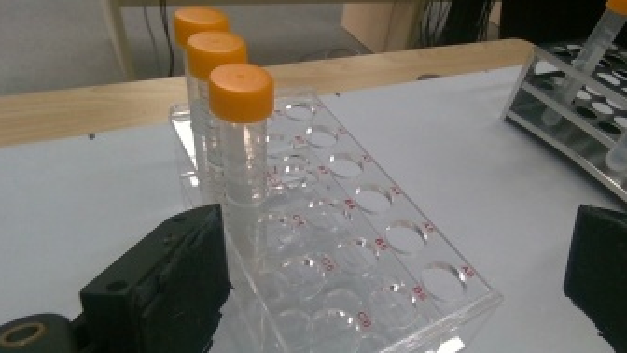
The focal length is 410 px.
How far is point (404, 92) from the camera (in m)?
0.397
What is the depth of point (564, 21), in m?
1.200
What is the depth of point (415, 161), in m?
0.320
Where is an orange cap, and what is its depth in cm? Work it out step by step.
Location: (239, 83)
Opposite edges: (209, 93), (273, 93)
Span in the image = 273 - 209 = 64 px
True span ≈ 2.0 cm
Distance = focal length * true span / span in the image = 410 * 2.0 / 64 = 12.8 cm
